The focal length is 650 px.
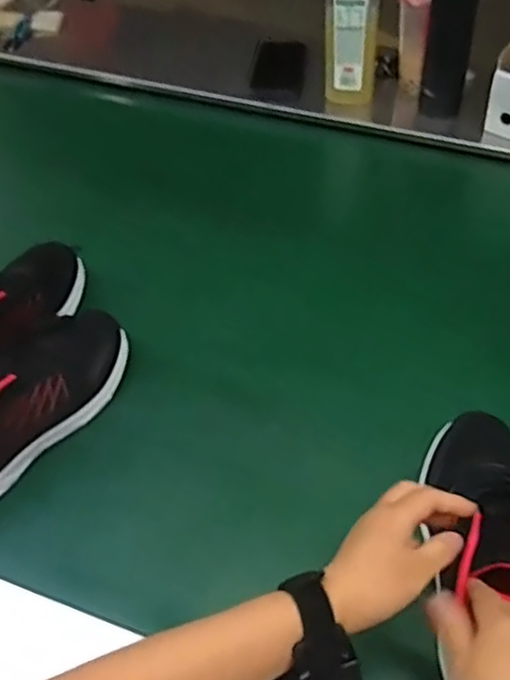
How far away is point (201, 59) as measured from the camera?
2196 millimetres

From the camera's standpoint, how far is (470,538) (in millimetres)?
474

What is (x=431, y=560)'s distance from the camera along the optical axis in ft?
1.335

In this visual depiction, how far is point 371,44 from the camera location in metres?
0.985

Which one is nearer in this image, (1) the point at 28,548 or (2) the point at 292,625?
(2) the point at 292,625

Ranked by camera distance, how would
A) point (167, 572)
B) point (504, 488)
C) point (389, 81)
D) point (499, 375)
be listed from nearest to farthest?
point (504, 488) → point (167, 572) → point (499, 375) → point (389, 81)

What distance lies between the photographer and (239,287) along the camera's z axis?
86.2cm

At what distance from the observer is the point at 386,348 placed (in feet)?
2.944

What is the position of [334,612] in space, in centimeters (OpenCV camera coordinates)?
(4.9, 16.8, 38.7)

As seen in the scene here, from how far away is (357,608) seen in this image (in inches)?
15.25

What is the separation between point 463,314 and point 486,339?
0.047 metres

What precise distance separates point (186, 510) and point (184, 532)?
2.1 cm

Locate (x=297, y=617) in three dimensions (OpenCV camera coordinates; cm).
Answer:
(2.6, 16.8, 38.1)

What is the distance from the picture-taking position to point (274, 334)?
875mm

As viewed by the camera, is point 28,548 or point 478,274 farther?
point 478,274

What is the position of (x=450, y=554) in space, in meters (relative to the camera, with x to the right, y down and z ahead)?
(0.130, 0.143, 0.415)

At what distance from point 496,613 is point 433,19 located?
806mm

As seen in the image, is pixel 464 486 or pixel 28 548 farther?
pixel 28 548

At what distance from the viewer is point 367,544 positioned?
16.20 inches

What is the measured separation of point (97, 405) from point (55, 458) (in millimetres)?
72

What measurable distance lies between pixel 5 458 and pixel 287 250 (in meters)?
0.441

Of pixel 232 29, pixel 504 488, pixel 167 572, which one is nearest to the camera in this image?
pixel 504 488

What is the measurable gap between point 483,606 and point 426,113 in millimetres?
793
